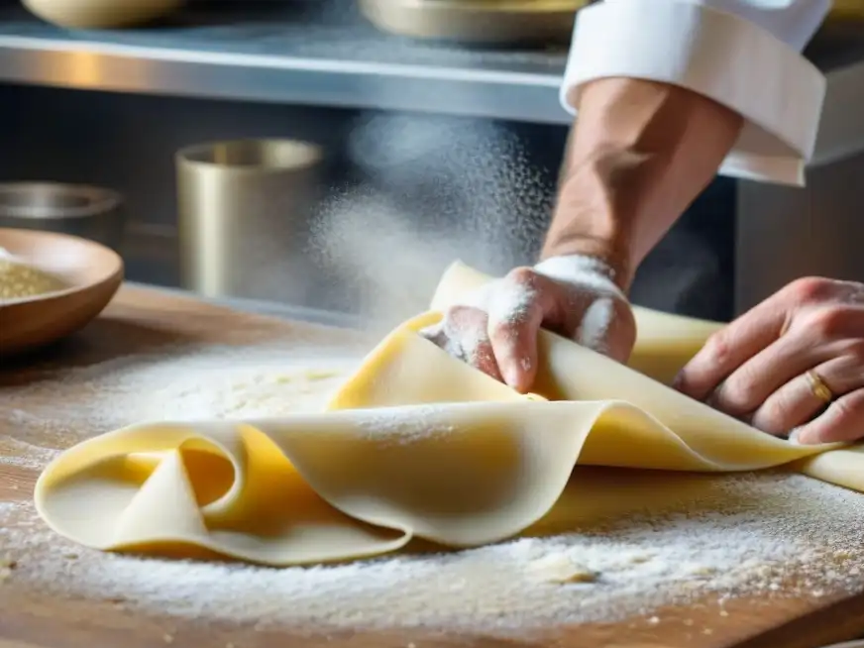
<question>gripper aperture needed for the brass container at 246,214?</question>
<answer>around 0.11 meters</answer>
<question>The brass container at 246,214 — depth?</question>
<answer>around 1.83 meters</answer>
